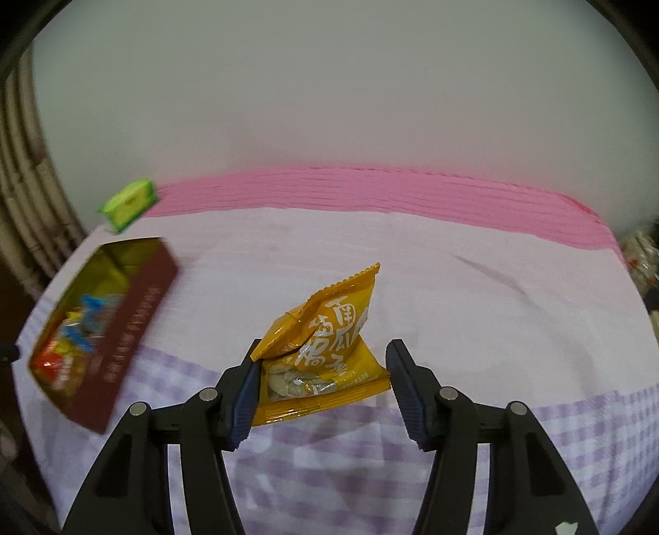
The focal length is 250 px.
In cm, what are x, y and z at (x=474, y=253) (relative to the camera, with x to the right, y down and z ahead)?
(16.8, -3.0, 25.7)

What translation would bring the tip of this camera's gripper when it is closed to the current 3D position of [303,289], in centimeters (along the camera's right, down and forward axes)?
(-2.5, -2.7, 11.4)

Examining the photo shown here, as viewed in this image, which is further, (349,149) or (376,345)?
(349,149)

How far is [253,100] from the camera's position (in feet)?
1.18

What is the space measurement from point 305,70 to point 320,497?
523 millimetres

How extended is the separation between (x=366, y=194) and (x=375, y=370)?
0.31 metres

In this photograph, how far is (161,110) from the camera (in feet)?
1.23

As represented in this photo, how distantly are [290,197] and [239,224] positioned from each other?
0.302 ft

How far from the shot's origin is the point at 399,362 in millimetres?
96

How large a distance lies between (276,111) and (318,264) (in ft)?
1.03

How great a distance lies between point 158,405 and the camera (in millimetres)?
163

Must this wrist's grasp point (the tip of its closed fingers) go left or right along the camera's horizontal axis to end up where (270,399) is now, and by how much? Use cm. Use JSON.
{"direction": "left", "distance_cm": 2.6}

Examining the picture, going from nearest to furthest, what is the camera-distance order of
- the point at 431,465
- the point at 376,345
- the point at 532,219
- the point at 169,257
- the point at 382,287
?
the point at 431,465 → the point at 376,345 → the point at 382,287 → the point at 169,257 → the point at 532,219

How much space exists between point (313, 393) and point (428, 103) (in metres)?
0.43

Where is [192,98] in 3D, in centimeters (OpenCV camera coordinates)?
(-27.2, -36.4, 35.8)

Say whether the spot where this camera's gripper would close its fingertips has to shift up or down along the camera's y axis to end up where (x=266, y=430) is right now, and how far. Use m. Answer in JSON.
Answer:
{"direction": "down", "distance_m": 0.071}

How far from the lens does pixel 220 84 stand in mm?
338

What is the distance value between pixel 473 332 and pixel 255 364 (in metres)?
0.18

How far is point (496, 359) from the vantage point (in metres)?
0.17

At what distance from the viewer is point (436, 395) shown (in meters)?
0.07

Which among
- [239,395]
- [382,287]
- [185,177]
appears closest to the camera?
[239,395]

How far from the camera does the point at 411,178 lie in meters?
0.39

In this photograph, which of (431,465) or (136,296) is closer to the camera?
(431,465)

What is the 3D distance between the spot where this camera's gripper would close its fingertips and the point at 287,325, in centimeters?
3.9

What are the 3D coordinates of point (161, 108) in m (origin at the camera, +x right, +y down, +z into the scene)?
(-0.367, -0.377, 0.370)

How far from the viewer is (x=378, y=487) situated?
0.394 feet
